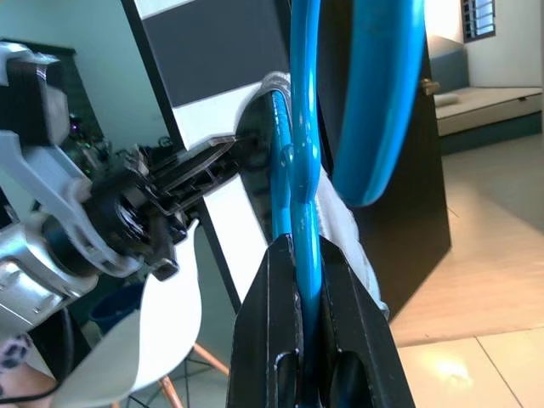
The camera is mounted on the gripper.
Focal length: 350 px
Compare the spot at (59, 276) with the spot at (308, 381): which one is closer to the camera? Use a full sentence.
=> In the comparison between the spot at (59, 276) and the spot at (308, 381), the closer to the camera is the spot at (308, 381).
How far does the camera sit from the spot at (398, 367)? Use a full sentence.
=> From where the picture was taken, the spot at (398, 367) is about 62 mm away.
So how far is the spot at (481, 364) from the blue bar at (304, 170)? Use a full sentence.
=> The straight-line distance between the spot at (481, 364) and the blue bar at (304, 170) is 1237 mm.
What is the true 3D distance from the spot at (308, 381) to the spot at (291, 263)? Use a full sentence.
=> The distance of the spot at (308, 381) from the spot at (291, 263) is about 25 mm.
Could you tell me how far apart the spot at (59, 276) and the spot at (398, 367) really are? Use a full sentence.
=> distance from the spot at (59, 276) to the spot at (398, 367) is roughly 208 mm
